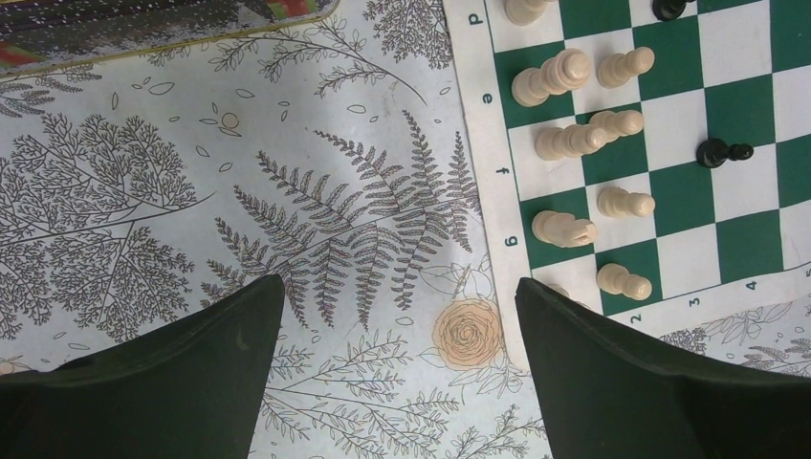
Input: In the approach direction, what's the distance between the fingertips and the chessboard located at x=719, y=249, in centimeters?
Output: 6.1 cm
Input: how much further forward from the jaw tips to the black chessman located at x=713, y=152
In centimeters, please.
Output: 9.0 cm
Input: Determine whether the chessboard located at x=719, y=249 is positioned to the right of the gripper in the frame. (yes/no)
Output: yes
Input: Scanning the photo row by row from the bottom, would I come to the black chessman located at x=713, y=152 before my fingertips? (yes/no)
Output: no
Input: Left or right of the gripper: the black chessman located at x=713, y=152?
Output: right
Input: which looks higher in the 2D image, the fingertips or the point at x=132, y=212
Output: the point at x=132, y=212
